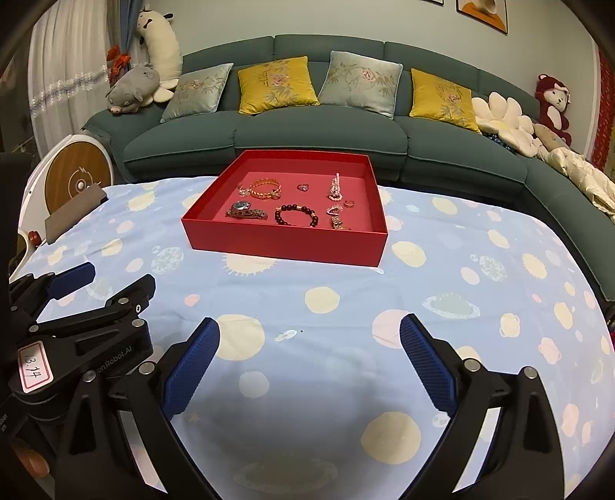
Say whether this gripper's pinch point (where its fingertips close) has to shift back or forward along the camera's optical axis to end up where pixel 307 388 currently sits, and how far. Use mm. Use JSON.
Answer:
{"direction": "forward", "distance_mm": 39}

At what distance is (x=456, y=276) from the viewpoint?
0.253 metres

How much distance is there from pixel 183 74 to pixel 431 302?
197.8 cm

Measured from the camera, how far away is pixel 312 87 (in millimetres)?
1090

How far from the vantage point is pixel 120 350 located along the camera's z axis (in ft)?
0.240

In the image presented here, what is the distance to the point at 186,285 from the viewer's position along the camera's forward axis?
0.246 metres

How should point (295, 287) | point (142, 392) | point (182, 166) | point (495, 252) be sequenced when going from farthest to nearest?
point (182, 166) → point (495, 252) → point (295, 287) → point (142, 392)

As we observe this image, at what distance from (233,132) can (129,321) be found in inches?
38.47

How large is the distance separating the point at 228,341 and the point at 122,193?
18.99 inches

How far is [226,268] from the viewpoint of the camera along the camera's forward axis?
266 millimetres

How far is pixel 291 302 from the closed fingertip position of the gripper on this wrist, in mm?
107

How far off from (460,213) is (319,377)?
1.205 feet

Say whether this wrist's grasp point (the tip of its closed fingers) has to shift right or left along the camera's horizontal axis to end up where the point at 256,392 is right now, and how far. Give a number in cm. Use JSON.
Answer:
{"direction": "left", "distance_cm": 4.3}

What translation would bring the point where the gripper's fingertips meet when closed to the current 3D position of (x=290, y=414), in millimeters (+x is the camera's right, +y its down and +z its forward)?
(-14, 91, 22)

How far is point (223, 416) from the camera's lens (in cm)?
14.5

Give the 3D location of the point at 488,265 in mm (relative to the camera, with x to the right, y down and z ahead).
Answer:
(258, 23, 265)

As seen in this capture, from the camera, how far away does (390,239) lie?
12.00 inches

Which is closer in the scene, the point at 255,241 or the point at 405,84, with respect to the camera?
the point at 255,241

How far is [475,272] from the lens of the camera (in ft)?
0.845

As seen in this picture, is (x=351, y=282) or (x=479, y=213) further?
(x=479, y=213)

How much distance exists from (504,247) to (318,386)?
1.182 feet

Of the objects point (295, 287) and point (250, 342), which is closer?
point (250, 342)

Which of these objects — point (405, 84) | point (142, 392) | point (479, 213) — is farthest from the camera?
point (405, 84)

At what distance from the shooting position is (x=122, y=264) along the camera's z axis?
266 millimetres

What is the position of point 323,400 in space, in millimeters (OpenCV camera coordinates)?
(12, 119, 160)

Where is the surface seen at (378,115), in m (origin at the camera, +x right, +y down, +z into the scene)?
(0.337, -0.637, 0.965)

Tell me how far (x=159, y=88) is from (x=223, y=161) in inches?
35.88
